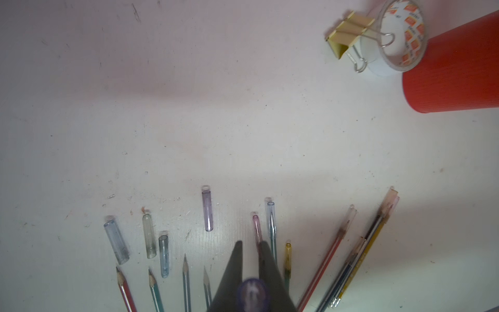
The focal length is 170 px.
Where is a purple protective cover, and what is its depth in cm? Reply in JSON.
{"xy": [252, 294], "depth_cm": 6.6}
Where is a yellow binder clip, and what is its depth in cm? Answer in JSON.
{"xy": [348, 34], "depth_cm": 22.2}
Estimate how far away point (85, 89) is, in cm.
17.7
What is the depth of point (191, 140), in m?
0.207
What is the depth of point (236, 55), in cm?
20.9
